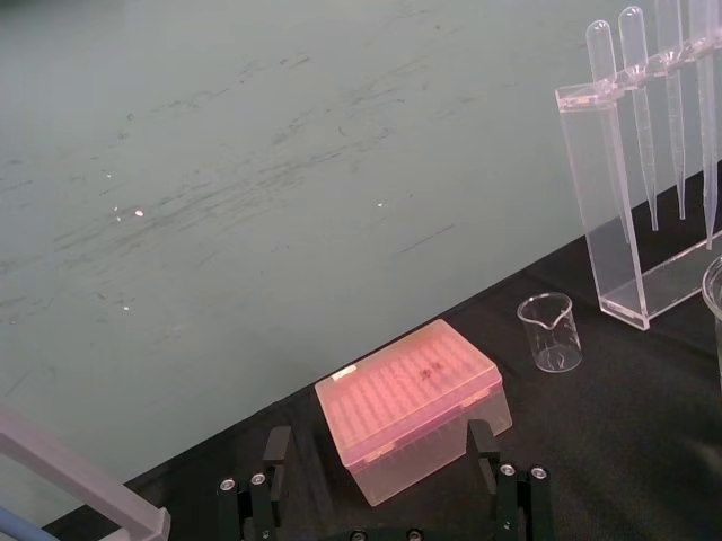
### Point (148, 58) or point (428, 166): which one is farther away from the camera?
Point (428, 166) is more distant.

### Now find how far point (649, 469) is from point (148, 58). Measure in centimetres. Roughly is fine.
They're about 61 centimeters apart.

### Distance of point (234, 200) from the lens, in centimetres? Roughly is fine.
Close to 59 centimeters.

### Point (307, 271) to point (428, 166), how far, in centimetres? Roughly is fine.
About 24 centimeters, straight-line.

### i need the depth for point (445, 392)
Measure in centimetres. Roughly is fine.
About 28 centimeters.

